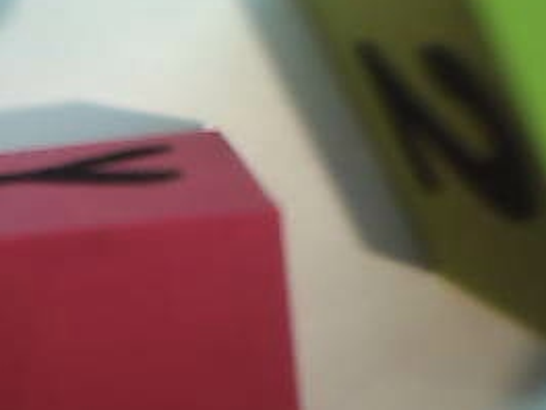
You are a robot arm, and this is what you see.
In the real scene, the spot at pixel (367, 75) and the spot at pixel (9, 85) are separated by 4.4 cm, point to point.
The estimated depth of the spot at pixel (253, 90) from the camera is 12.4 cm.
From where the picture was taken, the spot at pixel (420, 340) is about 13.6 cm away.
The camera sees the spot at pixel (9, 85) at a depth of 11.6 cm.
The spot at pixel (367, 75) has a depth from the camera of 11.4 cm.
